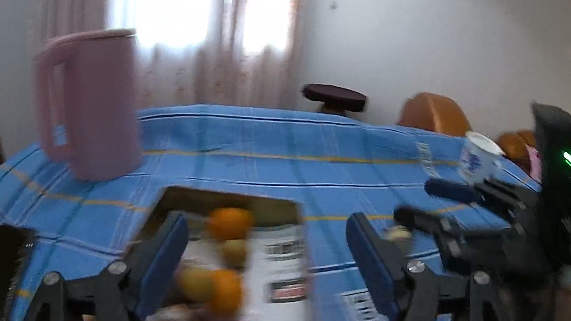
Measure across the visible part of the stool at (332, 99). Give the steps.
Physical size: about 57.1 cm
Endpoints: (303, 95), (367, 105)
Apparent size = sqrt((367 - 303)^2 + (105 - 95)^2) = 65 px
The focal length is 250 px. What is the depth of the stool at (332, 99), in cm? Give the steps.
Depth = focal length * physical size / apparent size = 250 * 57.1 / 65 = 219.6 cm
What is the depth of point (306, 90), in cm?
215.9
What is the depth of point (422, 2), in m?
1.818
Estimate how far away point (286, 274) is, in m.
0.216
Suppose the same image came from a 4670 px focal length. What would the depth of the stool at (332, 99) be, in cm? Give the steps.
Depth = focal length * physical size / apparent size = 4670 * 57.1 / 65 = 4102.4 cm
